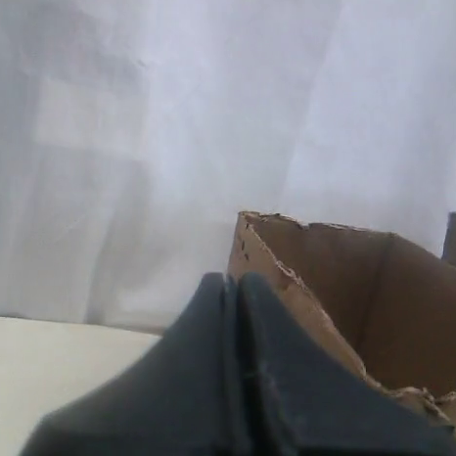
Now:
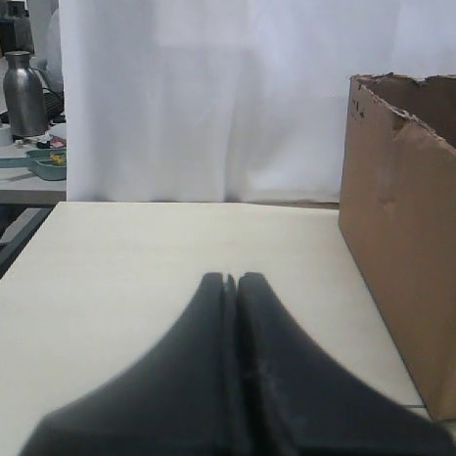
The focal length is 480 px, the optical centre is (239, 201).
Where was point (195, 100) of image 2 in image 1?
[68, 206]
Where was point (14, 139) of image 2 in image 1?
out of view
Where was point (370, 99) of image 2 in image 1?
[257, 245]
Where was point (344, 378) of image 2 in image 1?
on the gripper
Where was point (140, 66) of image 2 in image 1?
[8, 160]
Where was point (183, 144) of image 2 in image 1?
[45, 252]
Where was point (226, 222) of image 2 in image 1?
[81, 352]
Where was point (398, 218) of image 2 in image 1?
hidden
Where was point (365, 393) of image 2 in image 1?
on the gripper
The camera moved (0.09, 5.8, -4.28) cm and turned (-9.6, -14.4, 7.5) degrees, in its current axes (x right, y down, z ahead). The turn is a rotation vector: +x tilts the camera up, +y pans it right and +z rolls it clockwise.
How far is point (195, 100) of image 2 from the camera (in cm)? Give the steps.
In image 1: (68, 206)
Lens distortion: small
With the camera's turn undone = (68, 206) rotated by (9.6, 14.4, -7.5) degrees = (191, 140)
Shift in y = 140 - 100 = 40 px
Pixels from centre = 140 - 201 = -61 px
Depth = (focal length × move down - pixels from centre × move ahead) / shift = (480 × 5.8 - (-61) × (-4.28)) / 40 = (2784 - 261.08) / 40 = 2522.92 / 40 = 63.1 cm
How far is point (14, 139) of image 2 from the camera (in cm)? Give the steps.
In image 1: out of view, so can't triangulate
Depth ≈ 92.7 cm
